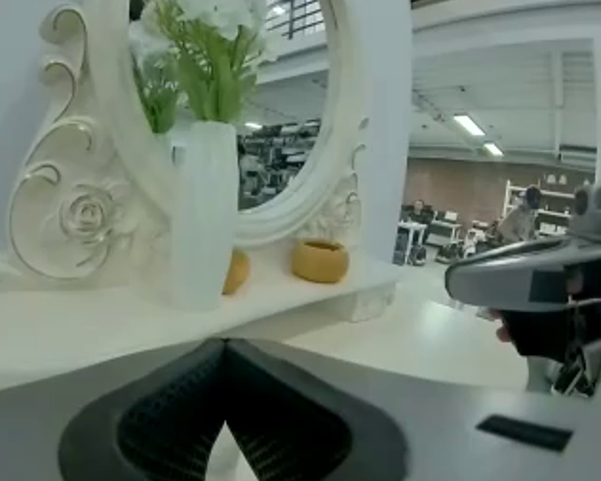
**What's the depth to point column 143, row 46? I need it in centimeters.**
31.0 centimetres

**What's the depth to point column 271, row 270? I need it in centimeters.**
48.8 centimetres

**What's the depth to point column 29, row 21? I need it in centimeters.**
16.4 centimetres

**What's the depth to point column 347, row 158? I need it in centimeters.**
59.9 centimetres

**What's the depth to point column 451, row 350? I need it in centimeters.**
50.8 centimetres

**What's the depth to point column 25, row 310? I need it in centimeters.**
19.9 centimetres

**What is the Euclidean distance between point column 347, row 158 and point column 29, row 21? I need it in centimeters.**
58.4 centimetres

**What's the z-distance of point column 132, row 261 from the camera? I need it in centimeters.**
31.5 centimetres

